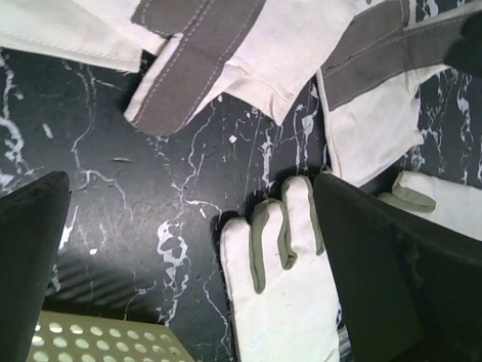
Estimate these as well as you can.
- the pale glove @ (x=386, y=54) lateral offset from jaws: Right by 0.186 m
- forward gap from the fingertips along the gripper's pointing direction to the pale glove @ (x=386, y=54): 0.224 m
